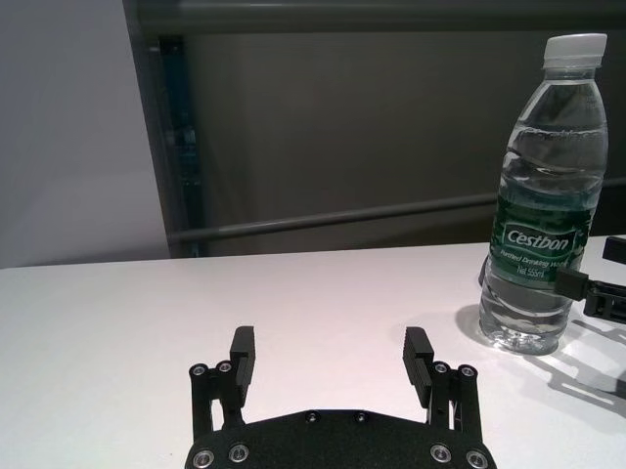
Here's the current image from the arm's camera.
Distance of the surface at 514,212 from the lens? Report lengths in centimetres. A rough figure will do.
25
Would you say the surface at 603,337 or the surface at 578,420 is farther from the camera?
surface at 603,337
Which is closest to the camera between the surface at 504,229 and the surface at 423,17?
surface at 504,229
